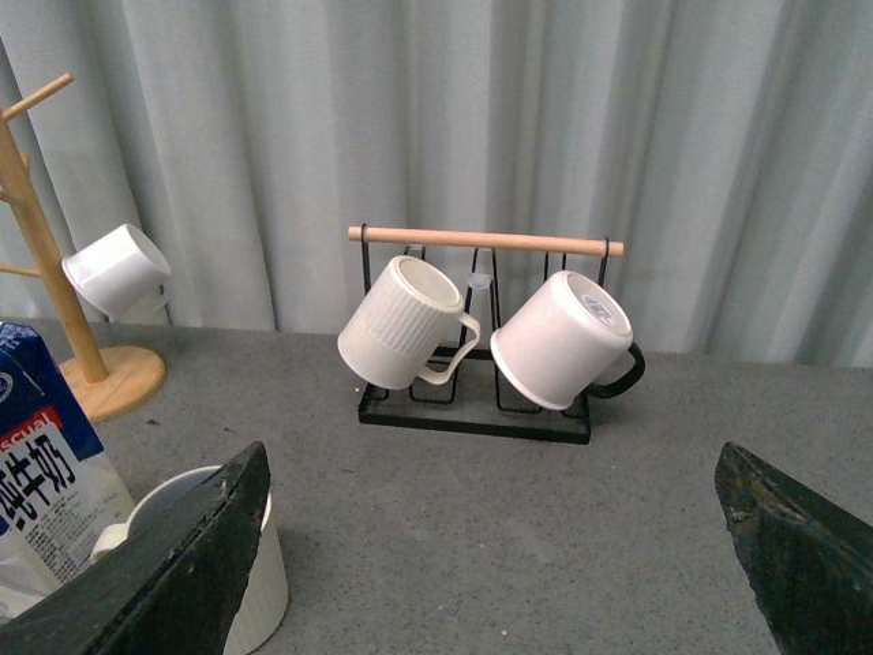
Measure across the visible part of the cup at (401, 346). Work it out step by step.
Physical size: about 11.3 cm
Opposite edges: (375, 384), (449, 280)
Size in the image = sqrt((449 - 375)^2 + (384 - 280)^2) = 128 px
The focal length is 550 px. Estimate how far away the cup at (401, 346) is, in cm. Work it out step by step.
Distance = focal length * physical size / size in the image = 550 * 11.3 / 128 = 48.6 cm
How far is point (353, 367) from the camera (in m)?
0.48
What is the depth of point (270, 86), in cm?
54.9
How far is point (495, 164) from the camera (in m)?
0.57
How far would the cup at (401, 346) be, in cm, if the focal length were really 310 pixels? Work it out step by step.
Distance = focal length * physical size / size in the image = 310 * 11.3 / 128 = 27.4 cm
